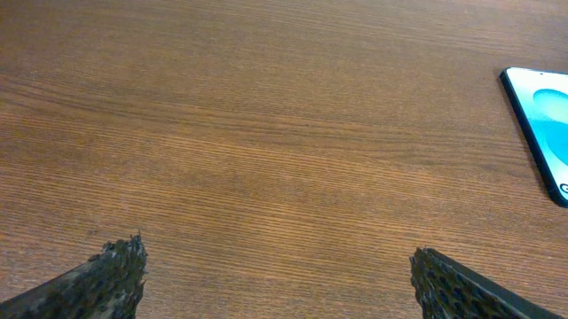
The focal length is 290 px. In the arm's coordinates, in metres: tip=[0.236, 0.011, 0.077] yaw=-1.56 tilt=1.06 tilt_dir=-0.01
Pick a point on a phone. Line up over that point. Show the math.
Phone: at (535, 88)
Going straight down, the gripper lands at: (274, 302)
Gap right in the picture ≈ 0.252 m
Gap up in the picture ≈ 0.195 m
Picture right, in the arm's axes = (cos(yaw), sin(yaw)) = (cos(-1.56), sin(-1.56)) = (0.011, -1.000)
Picture up, in the arm's axes = (-sin(yaw), cos(yaw)) = (1.000, 0.011)
Move = gap right × picture right + gap up × picture up = 0.252 × (0.011, -1.000) + 0.195 × (1.000, 0.011) = (0.198, -0.250) m
New position = tip + move = (0.236, 0.011) + (0.198, -0.250) = (0.434, -0.239) m
Distance to move = √(0.198² + (-0.250)²) = 0.319 m
Already lined up (within 0.02 m)? 0.319 ≥ 0.02, so no
